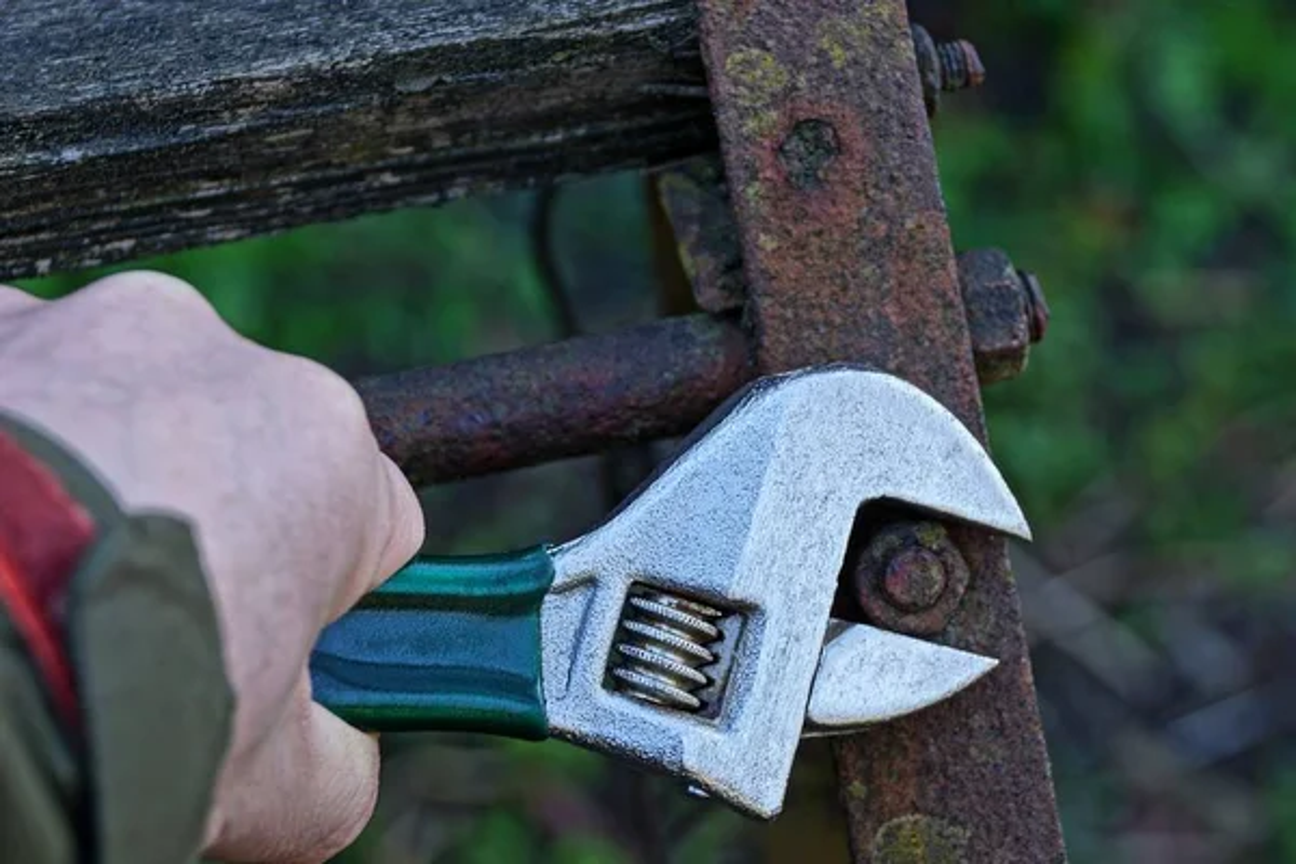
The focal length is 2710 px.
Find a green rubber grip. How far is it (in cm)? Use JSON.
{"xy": [441, 649], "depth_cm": 56.5}
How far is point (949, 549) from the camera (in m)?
0.582
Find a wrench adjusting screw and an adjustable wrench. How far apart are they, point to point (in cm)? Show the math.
Wrench adjusting screw: pixel (666, 649), depth ≈ 56.4 cm
Adjustable wrench: pixel (687, 599), depth ≈ 56.7 cm
Gap in the image plane ≈ 1.1 cm
Depth gap = 56.7 - 56.4 = 0.3 cm
Total distance = sqrt(gap in the image plane^2 + depth gap^2) = sqrt(1.1^2 + 0.3^2) = 1.1 cm
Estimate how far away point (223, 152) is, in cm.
59.7
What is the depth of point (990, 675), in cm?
58.4
